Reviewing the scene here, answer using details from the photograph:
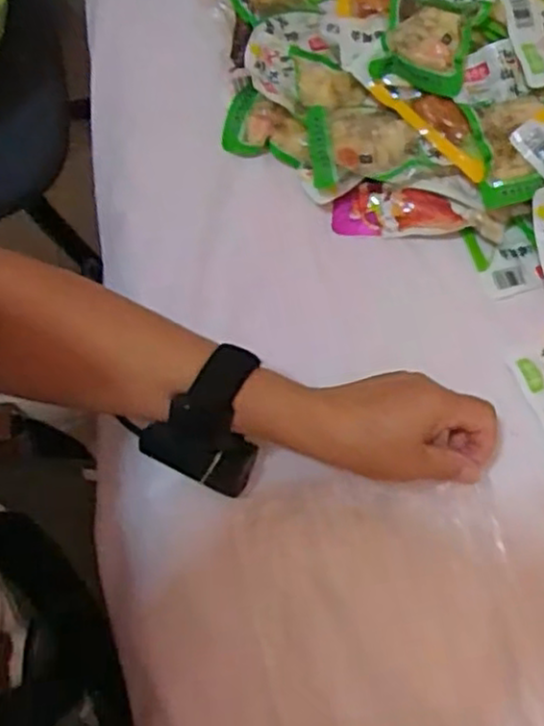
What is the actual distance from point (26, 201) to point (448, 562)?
21.18 inches

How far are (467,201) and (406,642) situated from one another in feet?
1.031

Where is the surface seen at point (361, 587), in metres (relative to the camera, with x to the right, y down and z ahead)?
(0.057, 0.139, 0.452)

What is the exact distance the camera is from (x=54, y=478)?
576mm

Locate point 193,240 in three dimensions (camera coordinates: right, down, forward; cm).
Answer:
(-6.0, -9.6, 55.9)

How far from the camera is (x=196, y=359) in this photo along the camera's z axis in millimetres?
413

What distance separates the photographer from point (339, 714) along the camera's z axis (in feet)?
1.427

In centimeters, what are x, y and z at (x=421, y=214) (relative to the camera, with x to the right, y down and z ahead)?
(11.6, -11.5, 53.4)

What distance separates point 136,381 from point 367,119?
27.3 centimetres

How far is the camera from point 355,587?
45.2cm

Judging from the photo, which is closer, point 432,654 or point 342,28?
point 432,654

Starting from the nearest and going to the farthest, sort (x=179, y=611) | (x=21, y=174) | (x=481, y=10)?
1. (x=179, y=611)
2. (x=481, y=10)
3. (x=21, y=174)

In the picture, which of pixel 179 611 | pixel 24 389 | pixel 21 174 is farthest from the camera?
pixel 21 174

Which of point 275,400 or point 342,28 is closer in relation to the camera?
point 275,400

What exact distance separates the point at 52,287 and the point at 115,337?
1.66 inches

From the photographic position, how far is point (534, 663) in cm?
43.5

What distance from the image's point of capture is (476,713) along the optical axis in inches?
16.69

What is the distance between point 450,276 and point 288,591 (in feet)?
0.819

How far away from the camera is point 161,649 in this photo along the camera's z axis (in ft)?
1.509

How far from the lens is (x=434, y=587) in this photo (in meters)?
0.449

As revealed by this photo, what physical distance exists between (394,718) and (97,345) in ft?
0.910

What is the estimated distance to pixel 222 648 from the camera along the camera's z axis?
17.78 inches

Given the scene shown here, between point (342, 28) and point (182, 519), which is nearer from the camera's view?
point (182, 519)
